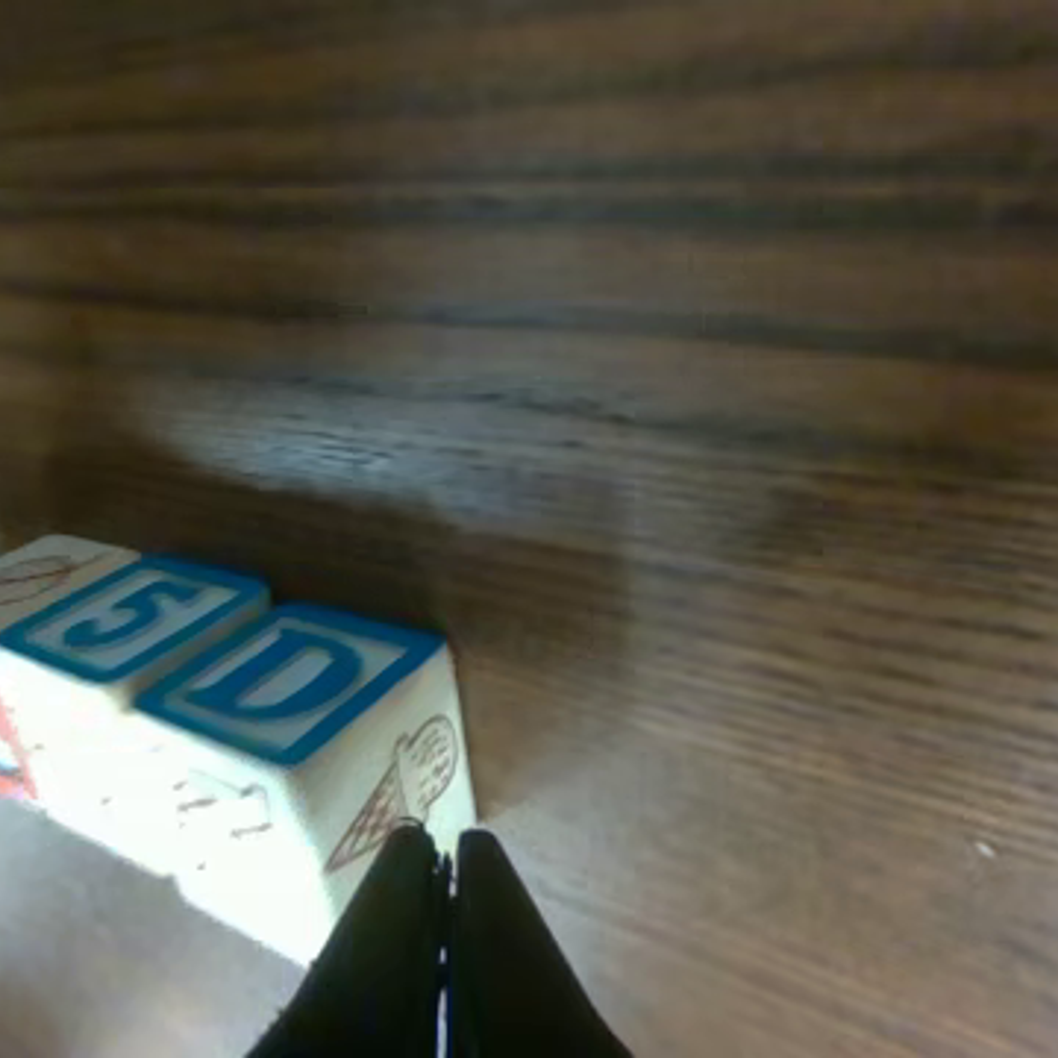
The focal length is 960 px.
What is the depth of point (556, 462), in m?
0.104
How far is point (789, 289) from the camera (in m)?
0.083
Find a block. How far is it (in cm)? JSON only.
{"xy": [307, 739], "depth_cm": 10.8}
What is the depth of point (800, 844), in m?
0.104
